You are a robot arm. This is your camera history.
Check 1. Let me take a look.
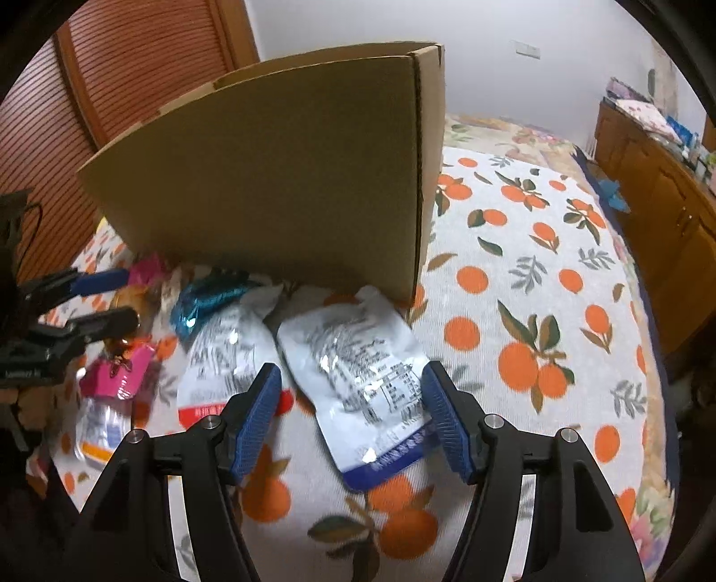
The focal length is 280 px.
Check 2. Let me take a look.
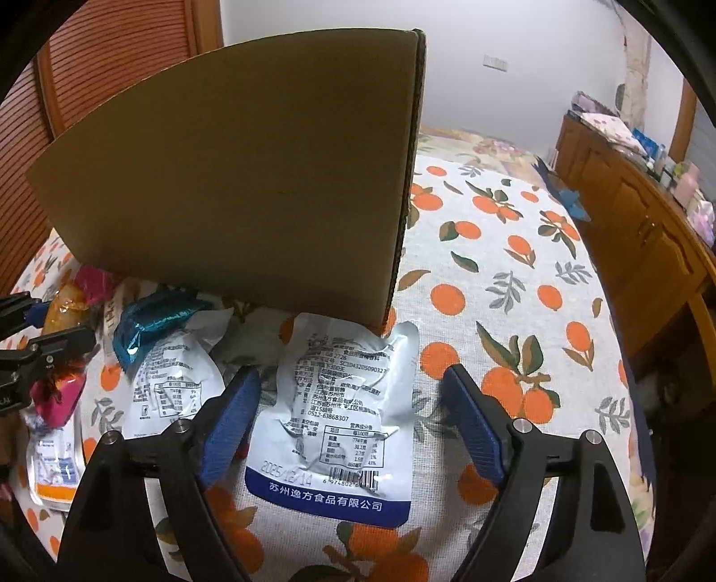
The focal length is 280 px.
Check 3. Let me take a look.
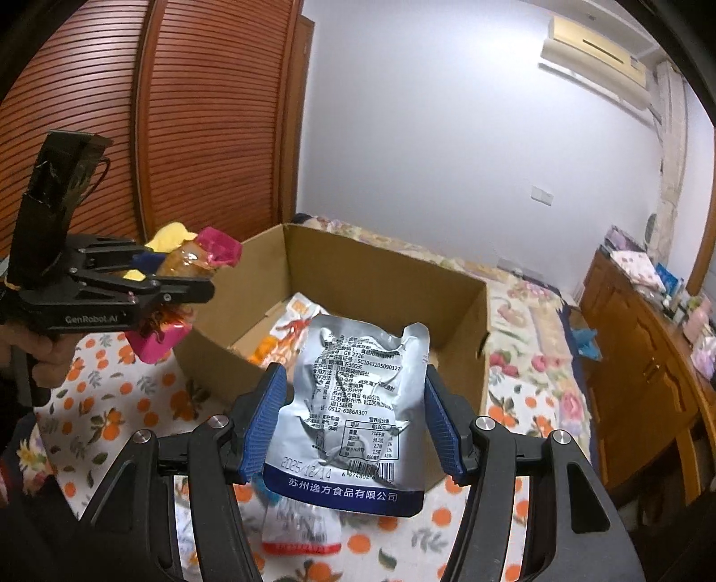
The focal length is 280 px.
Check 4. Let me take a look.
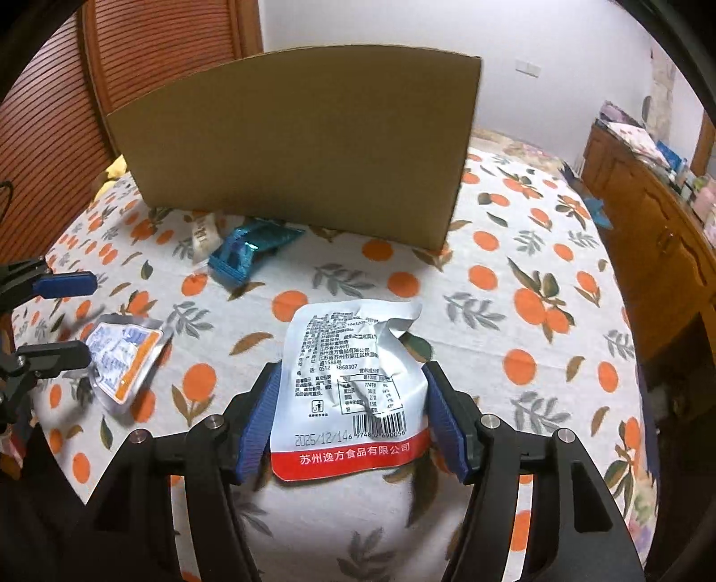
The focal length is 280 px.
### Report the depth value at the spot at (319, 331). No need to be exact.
around 12 centimeters

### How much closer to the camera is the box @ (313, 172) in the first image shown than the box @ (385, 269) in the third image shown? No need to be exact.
27 centimeters

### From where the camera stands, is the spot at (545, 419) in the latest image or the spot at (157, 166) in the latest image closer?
the spot at (545, 419) in the latest image

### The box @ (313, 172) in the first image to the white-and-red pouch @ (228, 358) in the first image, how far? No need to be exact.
around 10 centimeters

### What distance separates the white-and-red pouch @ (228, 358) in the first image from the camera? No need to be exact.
around 13 centimeters

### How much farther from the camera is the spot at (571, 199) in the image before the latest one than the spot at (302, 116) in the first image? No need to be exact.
131 centimeters

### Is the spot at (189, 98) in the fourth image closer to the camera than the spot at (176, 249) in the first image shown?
yes

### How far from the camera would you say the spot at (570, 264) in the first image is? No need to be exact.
around 15 centimeters

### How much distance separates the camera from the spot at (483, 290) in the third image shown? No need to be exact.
around 31 centimeters

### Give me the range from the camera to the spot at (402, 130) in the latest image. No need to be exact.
around 11 centimeters

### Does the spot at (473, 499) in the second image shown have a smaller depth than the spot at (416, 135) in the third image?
yes

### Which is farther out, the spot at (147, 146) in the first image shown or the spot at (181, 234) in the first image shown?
the spot at (181, 234) in the first image shown

